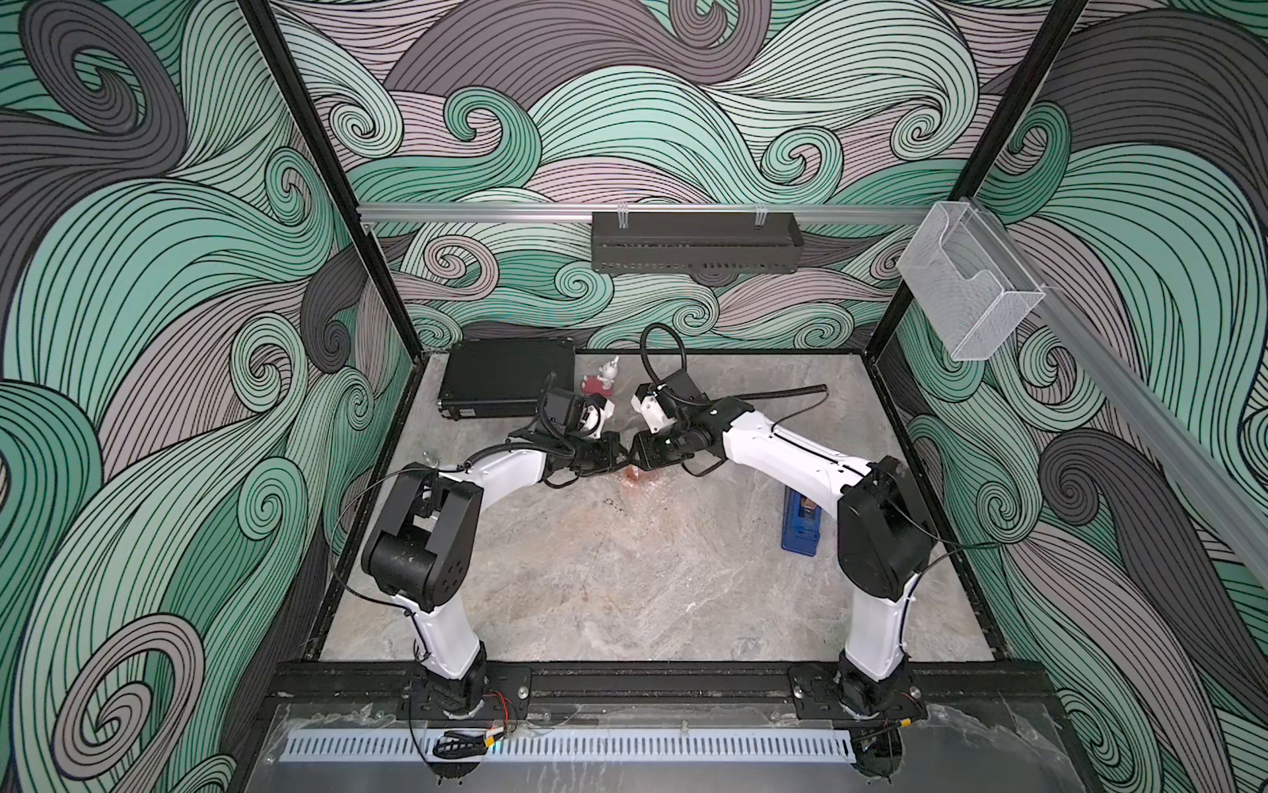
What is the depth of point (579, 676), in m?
0.775
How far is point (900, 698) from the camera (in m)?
0.735
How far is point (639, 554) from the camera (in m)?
0.897
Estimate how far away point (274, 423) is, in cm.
77.8
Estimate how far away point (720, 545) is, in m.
0.909
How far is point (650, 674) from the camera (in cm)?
77.8
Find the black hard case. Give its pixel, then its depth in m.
(478, 380), 1.163 m
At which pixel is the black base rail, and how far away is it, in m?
(300, 692), 0.761 m
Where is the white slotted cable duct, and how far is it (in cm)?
(298, 745), 70.9 cm
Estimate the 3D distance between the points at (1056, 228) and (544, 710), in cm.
108.9
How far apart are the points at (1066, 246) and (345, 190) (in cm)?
124.0
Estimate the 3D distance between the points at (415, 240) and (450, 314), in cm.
20.7
